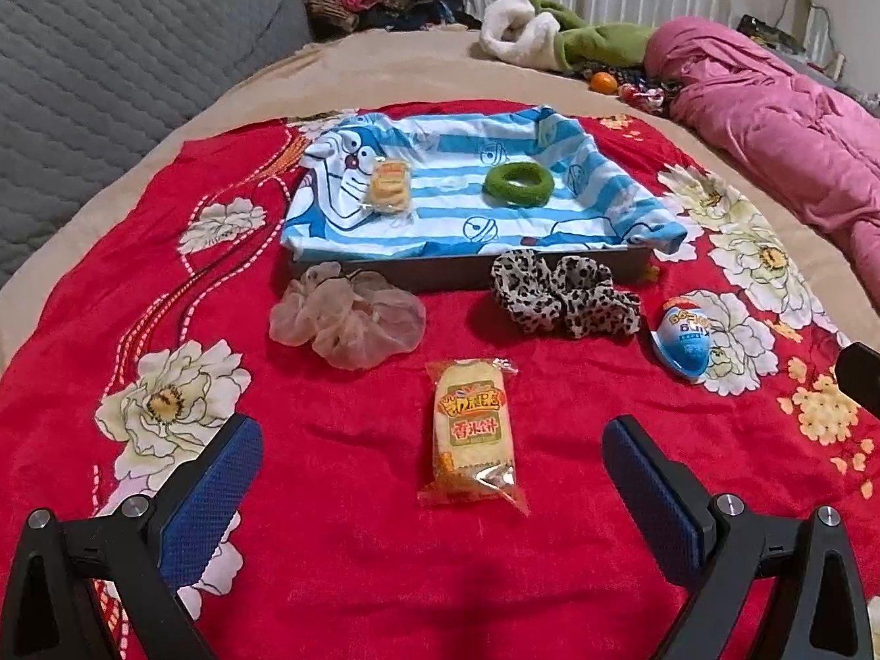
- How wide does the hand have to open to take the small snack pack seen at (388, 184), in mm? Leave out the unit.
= 42
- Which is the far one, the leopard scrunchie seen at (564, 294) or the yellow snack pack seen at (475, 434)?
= leopard scrunchie
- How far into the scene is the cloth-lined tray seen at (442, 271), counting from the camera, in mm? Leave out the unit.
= 310
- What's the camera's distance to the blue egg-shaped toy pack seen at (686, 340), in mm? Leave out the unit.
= 241
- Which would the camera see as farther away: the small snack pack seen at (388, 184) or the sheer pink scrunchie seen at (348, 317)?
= small snack pack
